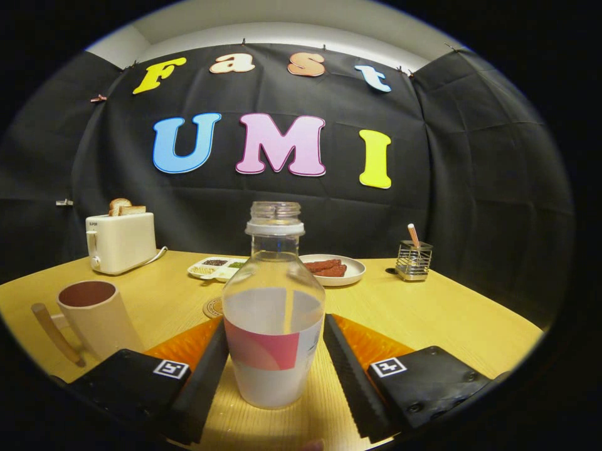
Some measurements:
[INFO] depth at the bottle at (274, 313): 4 inches
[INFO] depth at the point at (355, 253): 31 inches
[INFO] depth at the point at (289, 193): 29 inches
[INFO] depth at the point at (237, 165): 28 inches
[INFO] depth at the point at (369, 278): 19 inches
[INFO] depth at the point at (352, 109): 30 inches
